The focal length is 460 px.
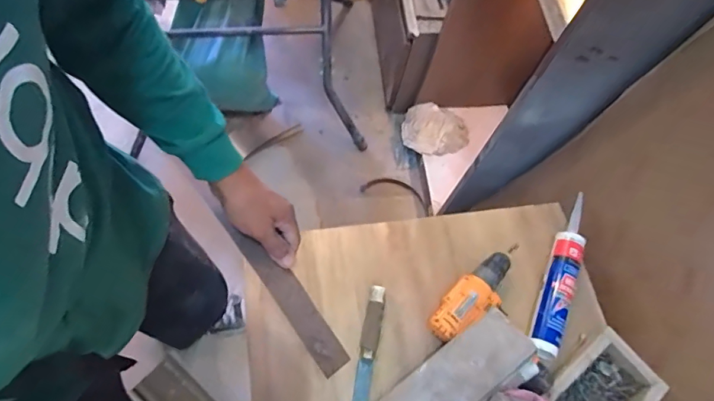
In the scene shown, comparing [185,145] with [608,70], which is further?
[608,70]

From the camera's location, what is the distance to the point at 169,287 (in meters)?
0.721

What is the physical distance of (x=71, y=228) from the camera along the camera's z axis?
1.040ft

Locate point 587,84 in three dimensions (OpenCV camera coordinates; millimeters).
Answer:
(412, -209, 858)

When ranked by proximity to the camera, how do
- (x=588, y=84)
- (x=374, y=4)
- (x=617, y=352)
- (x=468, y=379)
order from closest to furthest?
(x=468, y=379)
(x=617, y=352)
(x=588, y=84)
(x=374, y=4)

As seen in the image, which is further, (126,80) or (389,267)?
(389,267)

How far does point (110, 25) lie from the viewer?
39.1 centimetres

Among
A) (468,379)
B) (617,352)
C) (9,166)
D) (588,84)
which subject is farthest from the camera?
(588,84)

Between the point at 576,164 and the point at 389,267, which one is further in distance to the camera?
the point at 576,164

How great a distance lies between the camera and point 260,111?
1.561 m

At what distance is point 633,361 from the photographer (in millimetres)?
761

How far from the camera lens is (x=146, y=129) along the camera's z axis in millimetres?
483

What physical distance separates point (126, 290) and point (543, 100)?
0.800m

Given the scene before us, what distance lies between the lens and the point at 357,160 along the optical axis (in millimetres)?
1555

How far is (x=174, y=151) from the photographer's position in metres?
0.500

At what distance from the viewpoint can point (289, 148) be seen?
1.552 m

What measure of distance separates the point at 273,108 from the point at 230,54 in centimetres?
27.4

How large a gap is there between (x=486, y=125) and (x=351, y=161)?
1.565 ft

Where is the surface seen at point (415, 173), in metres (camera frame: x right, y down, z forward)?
(0.187, -0.089, 1.522)

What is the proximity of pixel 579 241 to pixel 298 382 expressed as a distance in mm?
536

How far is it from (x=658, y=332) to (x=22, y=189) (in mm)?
888

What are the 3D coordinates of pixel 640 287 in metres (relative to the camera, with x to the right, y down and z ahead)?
(0.462, 0.141, 0.793)

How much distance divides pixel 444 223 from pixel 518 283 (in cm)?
16.0
